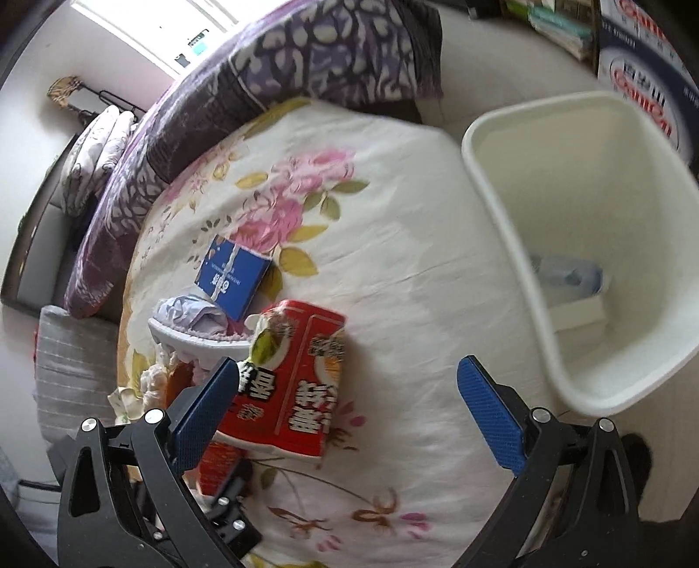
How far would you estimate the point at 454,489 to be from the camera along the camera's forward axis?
112 mm

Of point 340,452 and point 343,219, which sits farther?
point 343,219

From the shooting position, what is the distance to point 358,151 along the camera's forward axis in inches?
8.70

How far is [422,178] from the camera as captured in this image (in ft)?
0.584

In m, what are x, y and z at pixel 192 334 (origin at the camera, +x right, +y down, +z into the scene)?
(-0.116, 0.036, 0.173)

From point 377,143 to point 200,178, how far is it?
0.282 m

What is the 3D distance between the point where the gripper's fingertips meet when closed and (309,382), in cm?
2.8

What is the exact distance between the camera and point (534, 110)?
0.477 feet

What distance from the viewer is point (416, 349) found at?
149 millimetres

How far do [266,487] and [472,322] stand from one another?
19.6cm

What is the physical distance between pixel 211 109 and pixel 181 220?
21.4 centimetres

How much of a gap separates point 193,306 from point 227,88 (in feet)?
1.209

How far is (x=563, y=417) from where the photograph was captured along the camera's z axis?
0.102 metres

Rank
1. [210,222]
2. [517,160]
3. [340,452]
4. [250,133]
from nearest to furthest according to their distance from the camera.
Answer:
[340,452] → [517,160] → [210,222] → [250,133]

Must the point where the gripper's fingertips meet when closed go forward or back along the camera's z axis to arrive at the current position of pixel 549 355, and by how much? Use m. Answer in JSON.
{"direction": "back", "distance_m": 0.020}

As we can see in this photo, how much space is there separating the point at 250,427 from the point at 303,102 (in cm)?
38.0

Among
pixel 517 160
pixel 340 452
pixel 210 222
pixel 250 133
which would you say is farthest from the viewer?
pixel 250 133

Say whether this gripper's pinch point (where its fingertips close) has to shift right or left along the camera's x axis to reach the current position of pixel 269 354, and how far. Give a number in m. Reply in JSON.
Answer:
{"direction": "left", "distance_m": 0.041}

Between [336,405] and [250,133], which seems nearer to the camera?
[336,405]

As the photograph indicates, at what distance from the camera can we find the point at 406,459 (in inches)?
5.17

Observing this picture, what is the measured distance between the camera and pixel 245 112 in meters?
0.357

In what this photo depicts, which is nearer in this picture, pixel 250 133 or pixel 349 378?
pixel 349 378

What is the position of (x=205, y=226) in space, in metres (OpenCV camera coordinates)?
(-0.174, -0.071, 0.285)

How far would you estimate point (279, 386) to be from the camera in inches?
5.03

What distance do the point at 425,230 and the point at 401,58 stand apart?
0.317 metres

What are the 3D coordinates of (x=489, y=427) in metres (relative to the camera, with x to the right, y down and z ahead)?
(0.049, 0.050, 0.077)

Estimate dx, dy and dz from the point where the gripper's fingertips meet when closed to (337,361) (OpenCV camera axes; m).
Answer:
(-0.008, 0.005, 0.016)
